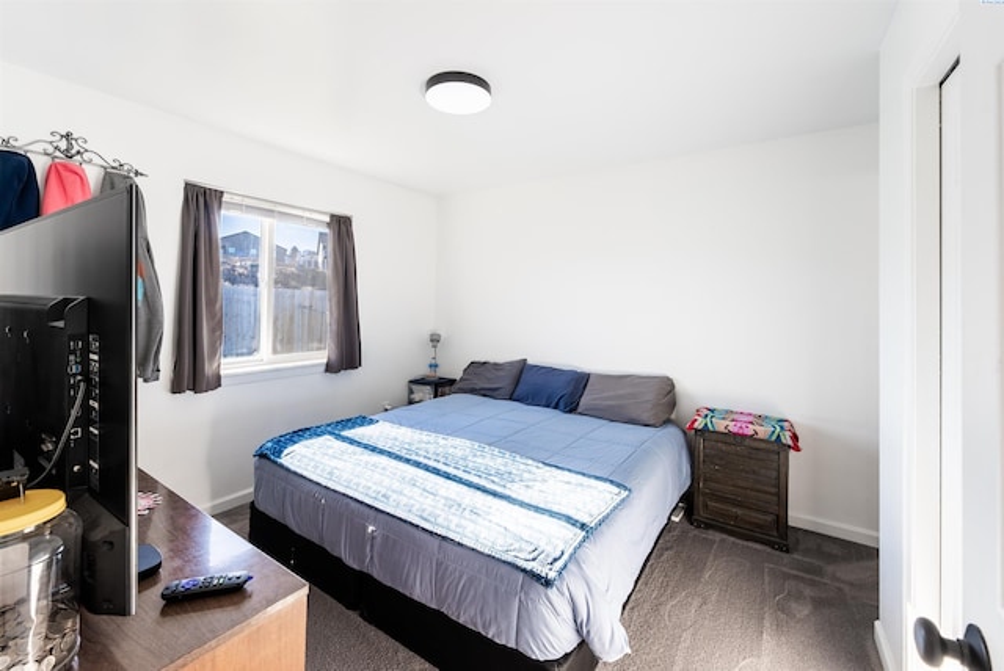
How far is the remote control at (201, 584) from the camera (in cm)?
79.2
